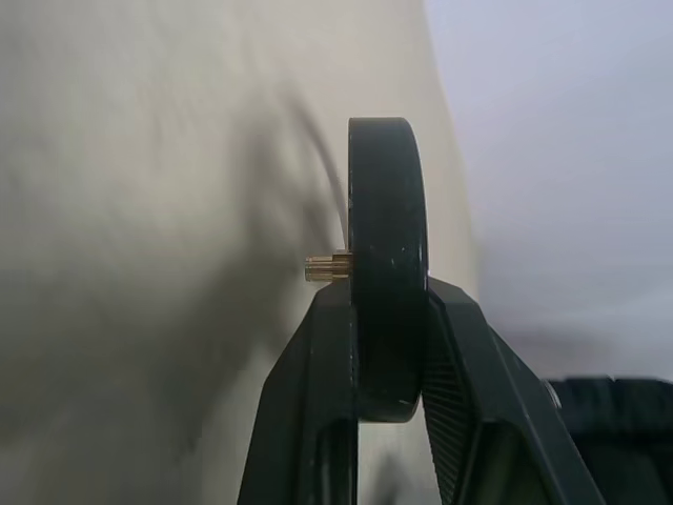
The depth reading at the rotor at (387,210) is 0.083 m.
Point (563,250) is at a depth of 0.857 m.
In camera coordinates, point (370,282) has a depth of 0.078 m.
